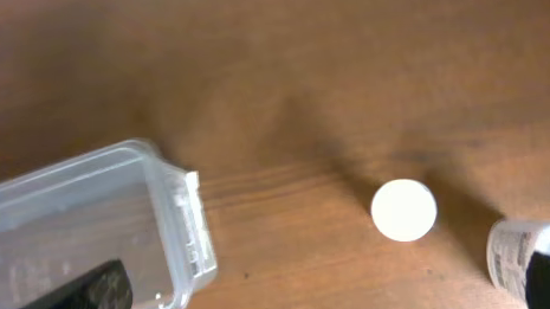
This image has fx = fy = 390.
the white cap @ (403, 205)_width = 1.4 inches
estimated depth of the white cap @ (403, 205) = 8.6 inches
